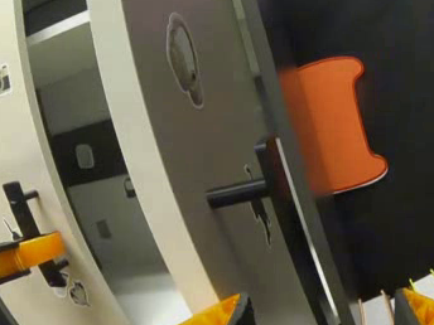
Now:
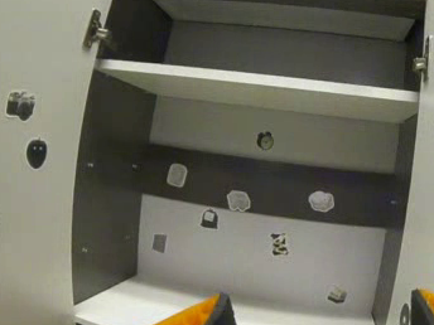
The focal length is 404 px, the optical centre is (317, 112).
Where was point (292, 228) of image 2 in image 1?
hidden
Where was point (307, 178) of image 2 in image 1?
hidden
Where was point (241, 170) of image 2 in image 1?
hidden
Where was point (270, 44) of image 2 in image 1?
out of view
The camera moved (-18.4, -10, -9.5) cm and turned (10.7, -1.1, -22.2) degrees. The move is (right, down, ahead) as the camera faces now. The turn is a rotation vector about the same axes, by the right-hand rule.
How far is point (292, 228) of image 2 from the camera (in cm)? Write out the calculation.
In image 1: hidden, so can't triangulate
Estimated depth ≈ 78.2 cm
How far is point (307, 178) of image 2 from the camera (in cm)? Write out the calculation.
In image 1: hidden, so can't triangulate
Estimated depth ≈ 79.8 cm
